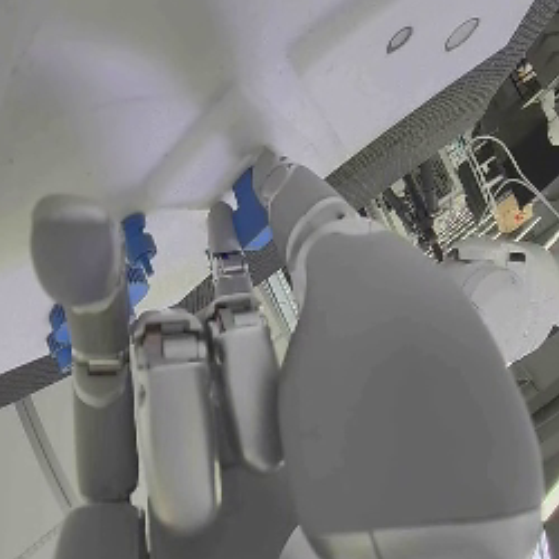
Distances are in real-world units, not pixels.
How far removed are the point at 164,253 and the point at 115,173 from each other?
0.10 metres

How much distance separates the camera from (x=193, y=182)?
0.13 metres

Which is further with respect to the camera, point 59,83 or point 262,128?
point 262,128

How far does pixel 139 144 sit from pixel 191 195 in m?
0.05

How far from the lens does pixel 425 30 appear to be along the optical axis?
105 millimetres

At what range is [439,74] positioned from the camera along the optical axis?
0.16 m

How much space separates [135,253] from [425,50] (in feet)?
0.52

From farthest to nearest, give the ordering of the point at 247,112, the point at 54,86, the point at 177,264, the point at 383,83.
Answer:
the point at 177,264, the point at 383,83, the point at 247,112, the point at 54,86

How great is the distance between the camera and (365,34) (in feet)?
0.30

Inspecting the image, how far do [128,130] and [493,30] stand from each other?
0.675ft

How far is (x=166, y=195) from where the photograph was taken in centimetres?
12.7

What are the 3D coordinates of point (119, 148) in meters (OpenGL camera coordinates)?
(-0.051, 0.033, -0.086)

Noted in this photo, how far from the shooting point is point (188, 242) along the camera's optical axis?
0.20 metres

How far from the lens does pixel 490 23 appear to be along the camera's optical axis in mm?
124

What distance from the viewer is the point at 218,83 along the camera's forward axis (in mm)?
88

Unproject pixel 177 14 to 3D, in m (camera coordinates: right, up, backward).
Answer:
(-0.025, 0.050, -0.060)

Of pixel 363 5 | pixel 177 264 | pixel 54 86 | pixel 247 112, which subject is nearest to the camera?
pixel 54 86

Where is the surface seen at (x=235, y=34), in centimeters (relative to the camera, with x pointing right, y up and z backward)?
(-1.3, 5.5, -7.5)

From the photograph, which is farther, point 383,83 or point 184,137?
point 383,83

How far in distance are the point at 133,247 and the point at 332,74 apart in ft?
0.33

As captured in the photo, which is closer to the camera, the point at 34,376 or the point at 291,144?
the point at 291,144

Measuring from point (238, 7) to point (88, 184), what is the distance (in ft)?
0.21

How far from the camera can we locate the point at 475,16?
4.30 inches
